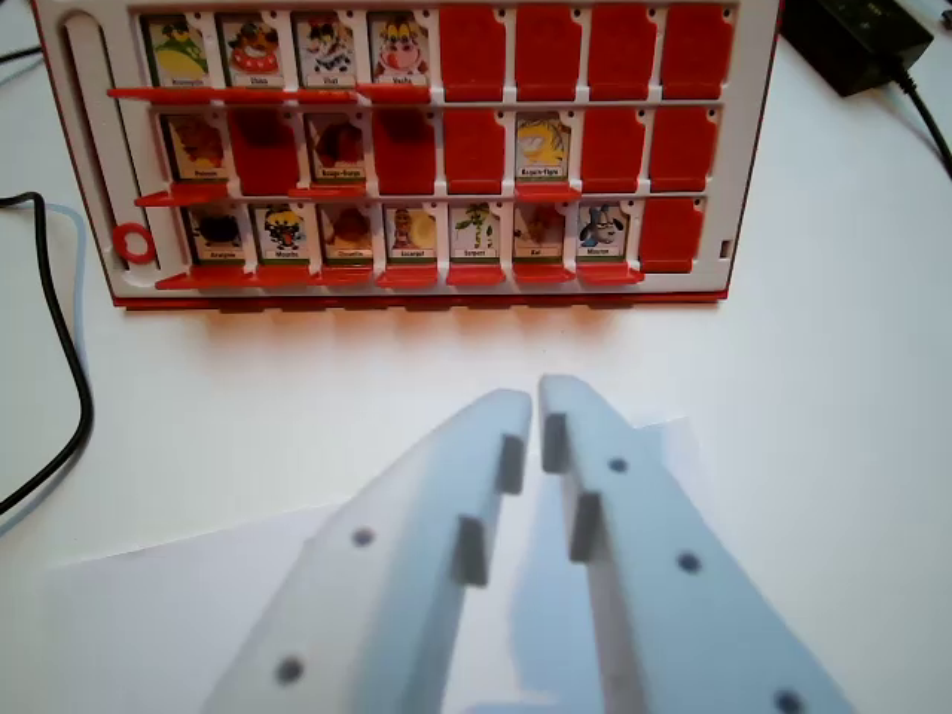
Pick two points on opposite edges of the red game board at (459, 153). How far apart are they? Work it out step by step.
Real span ≈ 30.2 cm
Edge pixels: (73, 153), (753, 153)
Span in pixels = 753 - 73 = 680 px
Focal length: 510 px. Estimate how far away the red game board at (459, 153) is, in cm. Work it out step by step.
Distance from the camera = focal length × real span / span in pixels = 510 × 30.2 / 680 = 22.6 cm
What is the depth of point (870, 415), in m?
0.25
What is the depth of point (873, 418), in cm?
24.6
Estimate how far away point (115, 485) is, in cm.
22.9
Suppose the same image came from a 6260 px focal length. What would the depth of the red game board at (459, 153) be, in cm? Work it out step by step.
Distance from the camera = focal length × real span / span in pixels = 6260 × 30.2 / 680 = 278.0 cm
